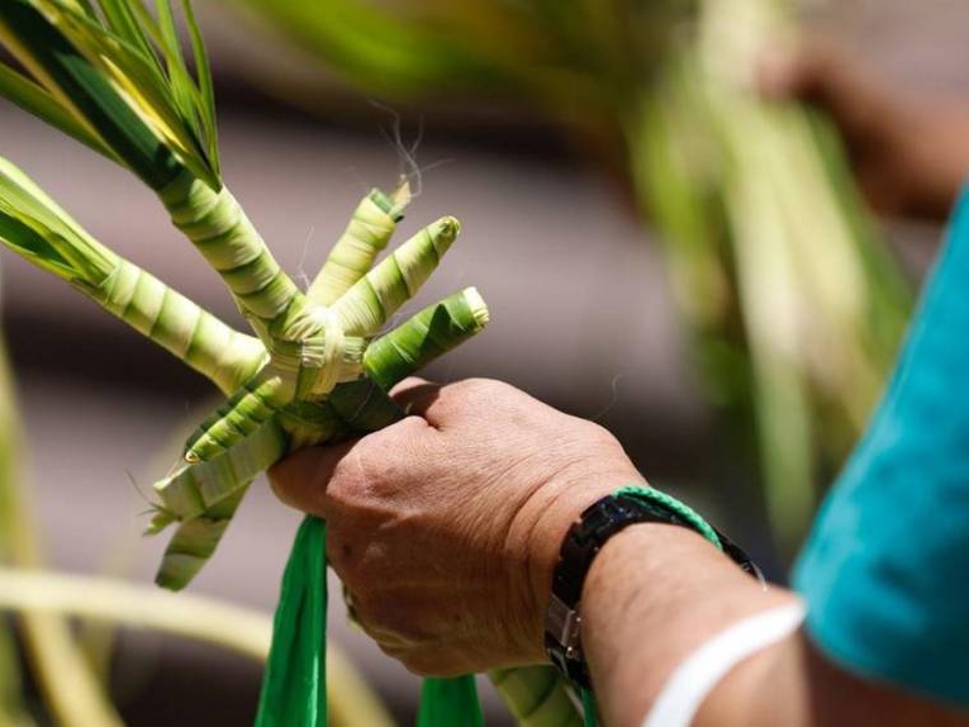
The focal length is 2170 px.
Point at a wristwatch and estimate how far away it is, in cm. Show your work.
Location: (593, 543)
Opposite edges: (544, 632), (675, 500)
Size in the image = √((675 − 544)² + (632 − 500)²) = 186 px
Physical size ≈ 6.3 cm
Depth = focal length × physical size ÷ size in the image = 2170 × 6.3 ÷ 186 = 73.5 cm
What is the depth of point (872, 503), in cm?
57.9
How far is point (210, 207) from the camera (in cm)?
71.9
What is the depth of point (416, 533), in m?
0.781
